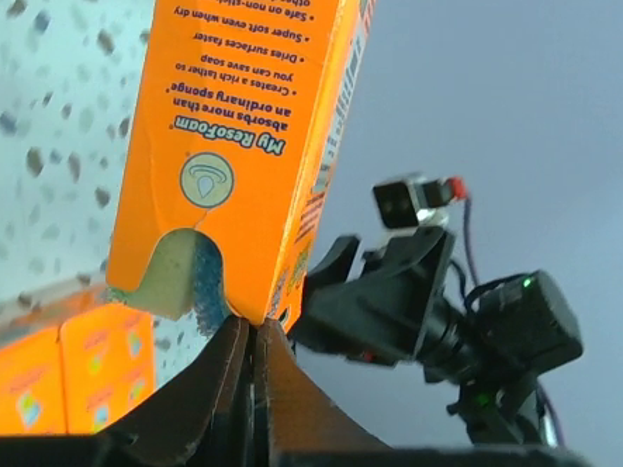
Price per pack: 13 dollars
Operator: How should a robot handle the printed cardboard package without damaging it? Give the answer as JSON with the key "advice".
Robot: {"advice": "Grip it gently but firmly so the thin cardboard does not crush or tear, and avoid pulling on the cutout edge."}
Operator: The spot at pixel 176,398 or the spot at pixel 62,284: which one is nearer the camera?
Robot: The spot at pixel 176,398 is nearer.
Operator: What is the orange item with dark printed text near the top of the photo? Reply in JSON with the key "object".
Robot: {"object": "cardboard sponge package"}
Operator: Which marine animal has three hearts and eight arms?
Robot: An octopus
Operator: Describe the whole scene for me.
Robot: A black gripper is at the end of an orange cardboard package with a sponge showing through a cutout. Behind it are a pale speckled surface, more orange packaging at the lower left, and a plain gray area. A black robot arm with cables is visible on the right.
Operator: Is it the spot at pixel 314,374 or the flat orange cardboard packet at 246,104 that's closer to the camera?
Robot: The flat orange cardboard packet at 246,104 is closest.
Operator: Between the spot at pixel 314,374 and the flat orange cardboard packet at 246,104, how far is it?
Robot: ~833 millimeters
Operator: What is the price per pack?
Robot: The price per pack is 13 dollars.
